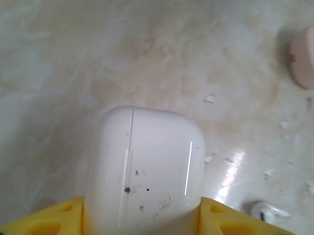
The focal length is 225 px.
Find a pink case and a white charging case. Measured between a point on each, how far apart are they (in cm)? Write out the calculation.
Pink case: at (309, 56), depth ≈ 19.2 cm
White charging case: at (143, 185), depth ≈ 7.6 cm
Offset across the image ≈ 16.8 cm
Depth offset = 19.2 − 7.6 = 11.6 cm
Total distance = √(offset across the image² + depth offset²) = √(16.8² + 11.6²) = 20.4 cm
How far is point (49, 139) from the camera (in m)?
0.16
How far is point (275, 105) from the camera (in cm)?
20.2
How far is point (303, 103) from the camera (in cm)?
20.8
